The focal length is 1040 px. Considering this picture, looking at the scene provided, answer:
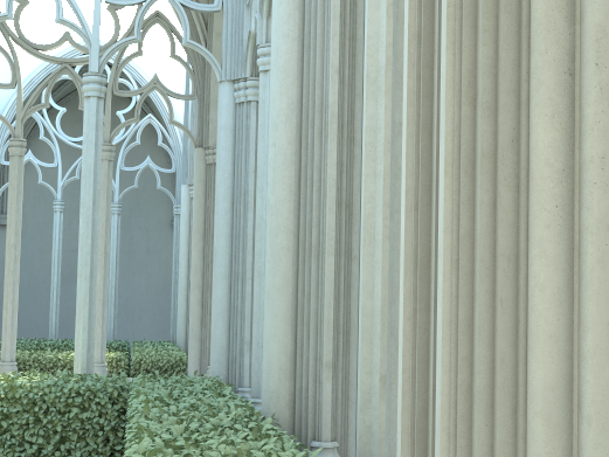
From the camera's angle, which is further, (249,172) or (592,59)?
(249,172)

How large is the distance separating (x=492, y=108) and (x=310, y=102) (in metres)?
3.81

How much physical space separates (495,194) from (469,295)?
0.28m

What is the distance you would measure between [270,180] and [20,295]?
2222 cm

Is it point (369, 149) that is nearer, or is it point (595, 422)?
point (595, 422)

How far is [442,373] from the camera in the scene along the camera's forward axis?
2748mm

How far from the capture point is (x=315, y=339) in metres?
6.34

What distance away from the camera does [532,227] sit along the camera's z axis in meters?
2.65

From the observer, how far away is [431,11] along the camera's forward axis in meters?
3.22

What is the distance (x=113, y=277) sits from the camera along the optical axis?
2375 centimetres

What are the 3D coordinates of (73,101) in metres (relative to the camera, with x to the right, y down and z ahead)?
(-6.21, -3.42, 28.12)

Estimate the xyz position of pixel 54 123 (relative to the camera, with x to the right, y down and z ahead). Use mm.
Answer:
(-6678, -2808, 28000)

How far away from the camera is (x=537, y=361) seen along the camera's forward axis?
103 inches

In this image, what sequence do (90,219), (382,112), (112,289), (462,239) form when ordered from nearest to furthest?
(462,239), (382,112), (90,219), (112,289)

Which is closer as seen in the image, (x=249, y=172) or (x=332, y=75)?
(x=332, y=75)

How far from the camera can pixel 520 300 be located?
2.66m

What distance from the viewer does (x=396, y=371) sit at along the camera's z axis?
4956mm

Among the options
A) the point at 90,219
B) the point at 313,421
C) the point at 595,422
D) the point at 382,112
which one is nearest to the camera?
the point at 595,422

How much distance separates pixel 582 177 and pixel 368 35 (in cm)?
263

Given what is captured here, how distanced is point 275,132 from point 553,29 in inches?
158

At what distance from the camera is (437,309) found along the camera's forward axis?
2802 millimetres

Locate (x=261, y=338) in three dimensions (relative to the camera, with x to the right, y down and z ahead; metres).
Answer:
(-0.39, 1.00, 9.43)

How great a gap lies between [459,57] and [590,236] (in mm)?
617
